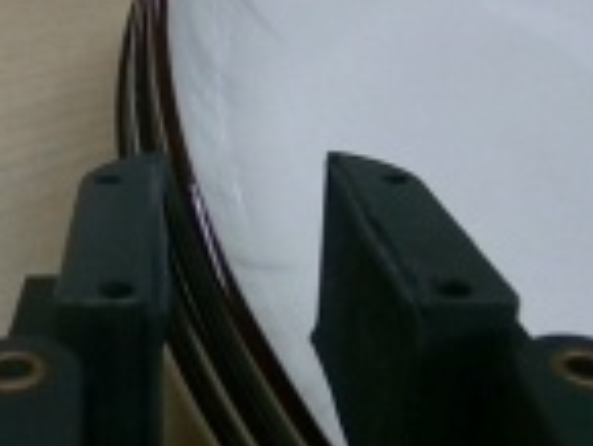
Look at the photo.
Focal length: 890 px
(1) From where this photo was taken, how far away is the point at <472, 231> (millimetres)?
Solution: 184
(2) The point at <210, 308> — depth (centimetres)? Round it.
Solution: 9
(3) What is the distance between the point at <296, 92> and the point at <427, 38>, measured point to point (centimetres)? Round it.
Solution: 4
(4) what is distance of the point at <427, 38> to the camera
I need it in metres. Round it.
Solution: 0.20
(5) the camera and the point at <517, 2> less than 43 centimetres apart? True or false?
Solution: true
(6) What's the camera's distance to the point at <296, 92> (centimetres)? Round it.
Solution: 17
